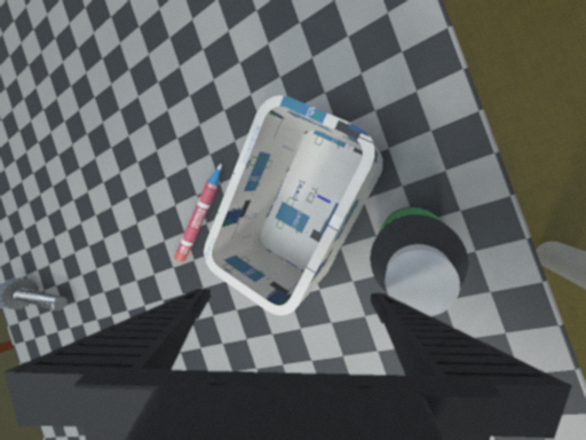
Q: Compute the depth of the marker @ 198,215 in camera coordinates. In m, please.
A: 0.313 metres
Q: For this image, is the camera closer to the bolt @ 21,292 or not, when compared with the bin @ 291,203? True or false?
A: False
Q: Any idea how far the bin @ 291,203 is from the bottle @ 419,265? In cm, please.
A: 17.3 centimetres
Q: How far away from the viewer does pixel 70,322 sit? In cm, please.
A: 44.2 centimetres
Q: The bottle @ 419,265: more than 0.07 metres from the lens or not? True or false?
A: True
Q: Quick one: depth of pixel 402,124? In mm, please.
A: 240 millimetres
